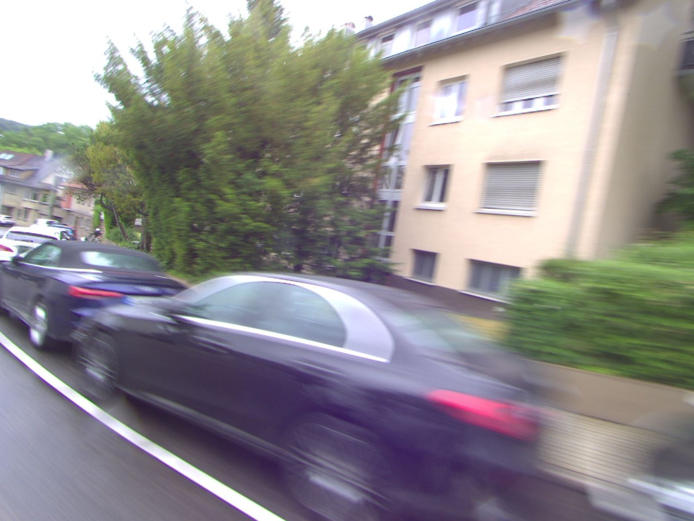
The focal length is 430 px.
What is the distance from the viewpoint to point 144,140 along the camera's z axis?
10888mm

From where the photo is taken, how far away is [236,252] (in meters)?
10.7

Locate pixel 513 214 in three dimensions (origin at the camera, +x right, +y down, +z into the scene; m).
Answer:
(4.57, -1.21, 11.46)

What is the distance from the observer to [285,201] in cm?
971

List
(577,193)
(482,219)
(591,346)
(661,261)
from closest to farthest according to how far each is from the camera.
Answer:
(591,346)
(661,261)
(577,193)
(482,219)

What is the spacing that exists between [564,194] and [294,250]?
23.4ft

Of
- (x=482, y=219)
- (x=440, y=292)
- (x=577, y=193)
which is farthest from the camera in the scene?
(x=440, y=292)

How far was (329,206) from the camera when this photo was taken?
11.8 meters

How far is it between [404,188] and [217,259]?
7183mm

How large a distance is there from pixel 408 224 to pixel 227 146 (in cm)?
726

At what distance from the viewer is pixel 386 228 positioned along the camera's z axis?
15946mm

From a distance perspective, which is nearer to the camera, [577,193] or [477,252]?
[577,193]

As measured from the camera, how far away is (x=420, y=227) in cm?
1424

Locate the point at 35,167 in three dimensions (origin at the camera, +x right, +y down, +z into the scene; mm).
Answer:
(-46789, -13391, 68124)

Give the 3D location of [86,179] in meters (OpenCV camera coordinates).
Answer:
(-12.34, -3.68, 21.31)

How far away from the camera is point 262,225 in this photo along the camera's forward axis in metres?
9.90

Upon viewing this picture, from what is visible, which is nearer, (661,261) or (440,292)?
(661,261)

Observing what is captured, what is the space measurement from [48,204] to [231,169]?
70831 millimetres

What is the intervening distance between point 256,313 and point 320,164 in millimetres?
6792

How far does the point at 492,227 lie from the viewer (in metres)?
12.0

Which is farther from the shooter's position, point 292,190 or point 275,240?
point 275,240

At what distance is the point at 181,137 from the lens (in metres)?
10.2

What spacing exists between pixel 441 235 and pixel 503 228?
2.28m
